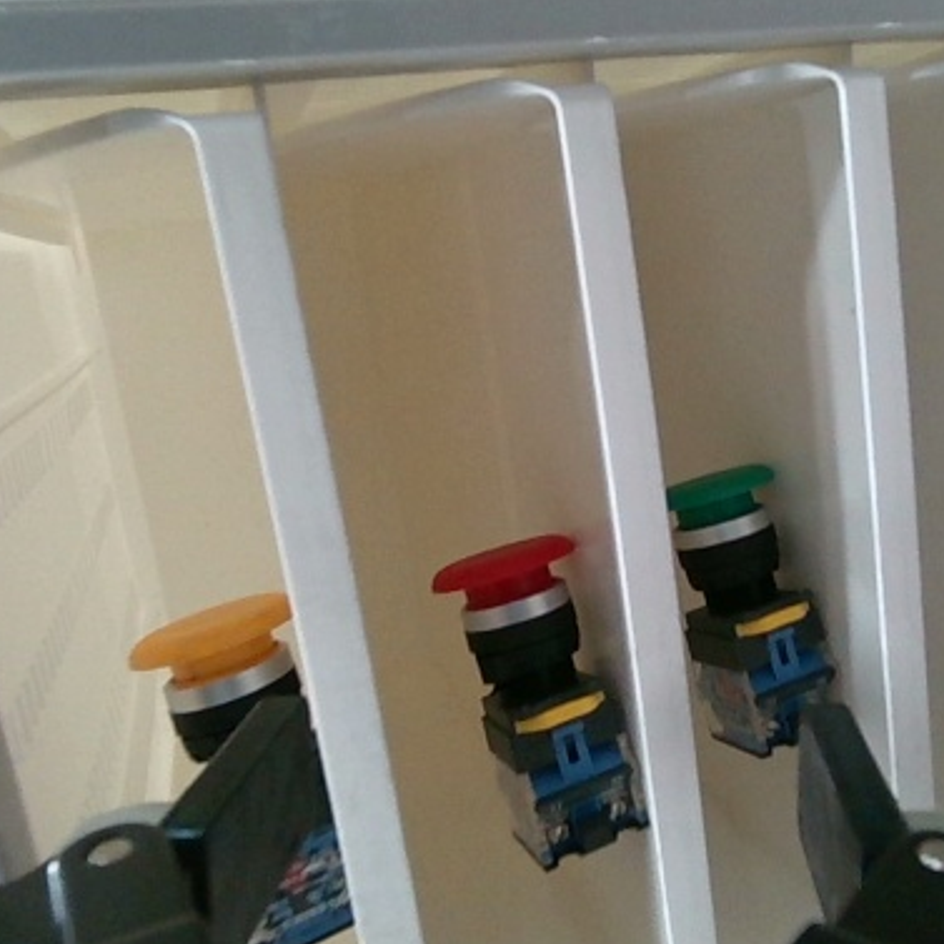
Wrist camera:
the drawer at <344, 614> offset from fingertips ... Left by 0.038 meters, up by 0.023 meters, forward by 0.013 meters
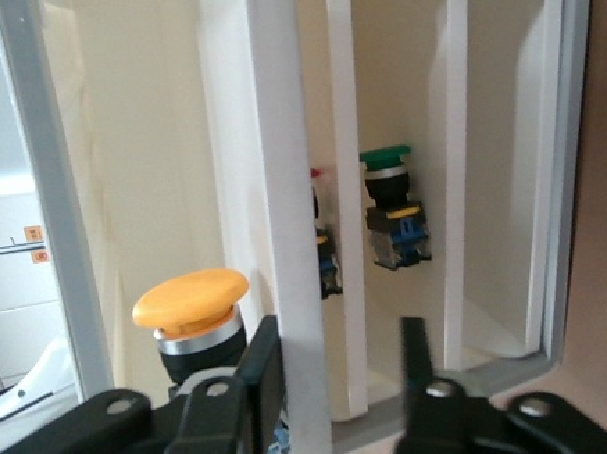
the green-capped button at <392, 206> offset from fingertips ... Right by 0.020 meters, up by 0.017 meters, forward by 0.191 meters
